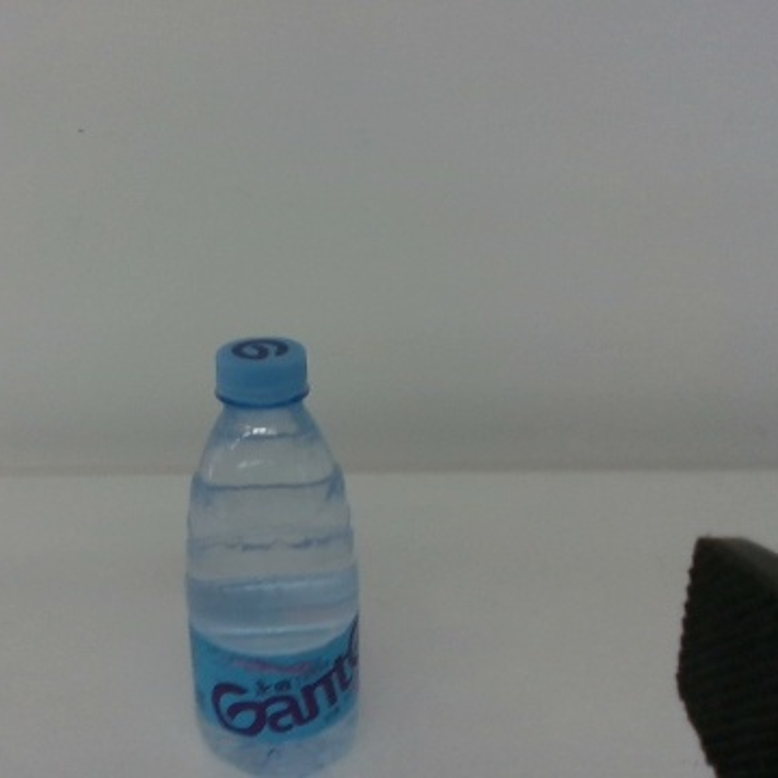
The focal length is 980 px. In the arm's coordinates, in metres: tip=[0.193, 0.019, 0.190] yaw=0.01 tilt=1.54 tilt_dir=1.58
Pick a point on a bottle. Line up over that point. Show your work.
Bottle: pixel (273, 562)
Spot straight below the gripper: below the picture
Offset right in the picture: about -0.008 m
Offset up in the picture: about 0.189 m
Picture right, in the arm's axes = (cos(yaw), sin(yaw)) = (cos(0.01), sin(0.01)) = (1.000, 0.010)
Picture up, in the arm's axes = (-sin(yaw), cos(yaw)) = (-0.010, 1.000)
Move = offset right * picture right + offset up * picture up = -0.008 * (1.000, 0.010) + 0.189 * (-0.010, 1.000) = (-0.010, 0.189) m
New position = tip + move = (0.193, 0.019) + (-0.010, 0.189) = (0.183, 0.208) m
Distance to move = sqrt((-0.010)^2 + 0.189^2) = 0.189 m
Lined up before the move (within 0.02 m)? 0.189 >= 0.02, so no
